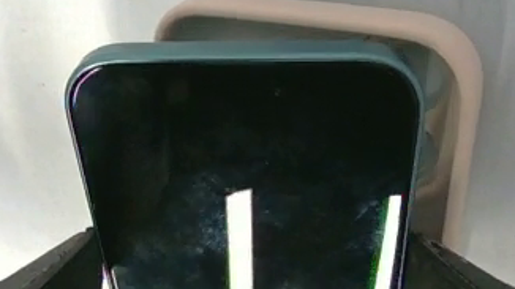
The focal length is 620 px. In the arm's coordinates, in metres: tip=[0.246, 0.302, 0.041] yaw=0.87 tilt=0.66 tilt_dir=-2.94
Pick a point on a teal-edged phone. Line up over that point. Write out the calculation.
Teal-edged phone: pixel (242, 269)
Where the gripper would land: (251, 245)
Offset right in the image ≈ 0.002 m
Offset up in the image ≈ -0.001 m
Image right, in the arm's axes = (cos(yaw), sin(yaw)) = (cos(0.87), sin(0.87)) = (0.645, 0.764)
Image up, in the arm's axes = (-sin(yaw), cos(yaw)) = (-0.764, 0.645)
Move = offset right × image right + offset up × image up = 0.002 × (0.645, 0.764) + (-0.001) × (-0.764, 0.645) = (0.002, 0.001) m
Goal = tip + move = (0.246, 0.302) + (0.002, 0.001) = (0.248, 0.303) m
Distance to move = √(0.002² + 0.001²) = 0.002 m
Already lined up (within 0.02 m)? 0.002 < 0.02, so yes
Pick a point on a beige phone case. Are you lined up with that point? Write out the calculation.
Beige phone case: pixel (455, 109)
Where the gripper would land: (251, 245)
Offset right in the image ≈ 0.038 m
Offset up in the image ≈ 0.036 m
Image right, in the arm's axes = (cos(yaw), sin(yaw)) = (cos(0.87), sin(0.87)) = (0.645, 0.764)
Image up, in the arm's axes = (-sin(yaw), cos(yaw)) = (-0.764, 0.645)
Move = offset right × image right + offset up × image up = 0.038 × (0.645, 0.764) + 0.036 × (-0.764, 0.645) = (-0.003, 0.052) m
Goal = tip + move = (0.246, 0.302) + (-0.003, 0.052) = (0.243, 0.354) m
Distance to move = √((-0.003)² + 0.052²) = 0.052 m
Lined up (within 0.02 m)? 0.052 ≥ 0.02, so no
